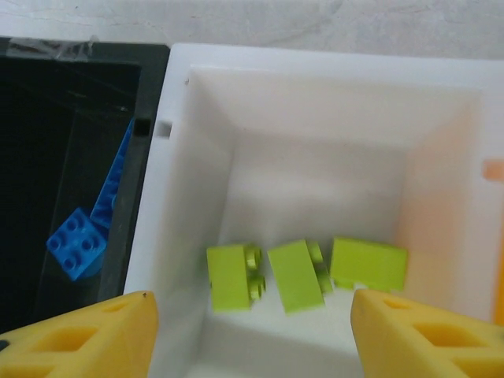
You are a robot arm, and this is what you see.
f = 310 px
To grab the stray blue brick @ (x=77, y=244), do I steer left or right?

Left.

To grab the lime green lego @ (x=375, y=265), do I steer left or right?

Right.

To grab the white bin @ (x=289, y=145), do I steer left or right?

Right.

How far to go forward till I'm level with the lime green lego @ (x=375, y=265) (centimetres)?

4.3 centimetres.

Vertical misalignment, gripper frame, to the white bin: how much and which way (centimetres)?

1.6 centimetres up.

